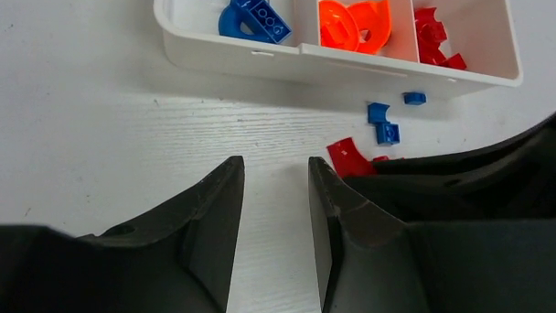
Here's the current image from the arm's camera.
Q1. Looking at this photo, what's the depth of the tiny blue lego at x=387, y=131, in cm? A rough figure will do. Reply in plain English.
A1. The depth of the tiny blue lego at x=387, y=131 is 29 cm.

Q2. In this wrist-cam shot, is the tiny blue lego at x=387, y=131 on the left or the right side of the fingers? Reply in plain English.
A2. The tiny blue lego at x=387, y=131 lies to the gripper's right.

